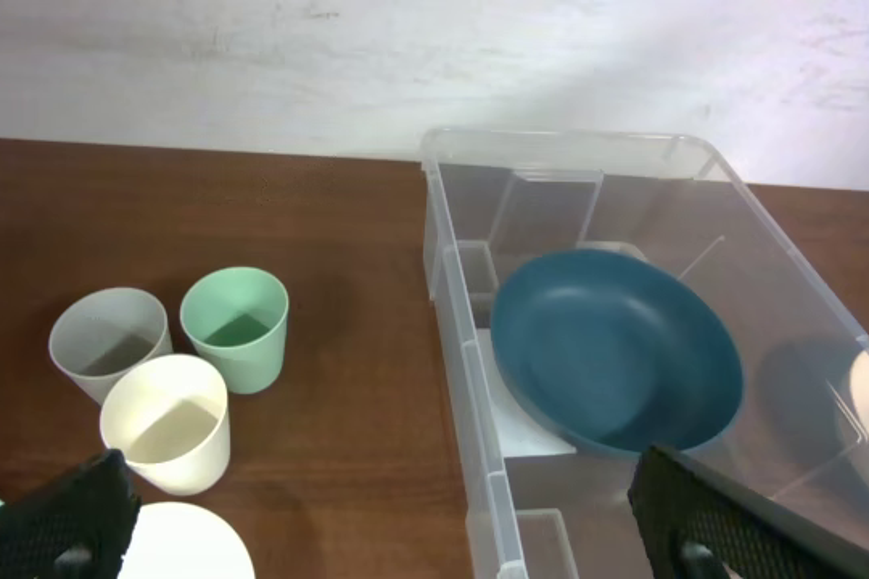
closer to the fingers: the white plate seen at (185, 544) or the green cup
Answer: The white plate
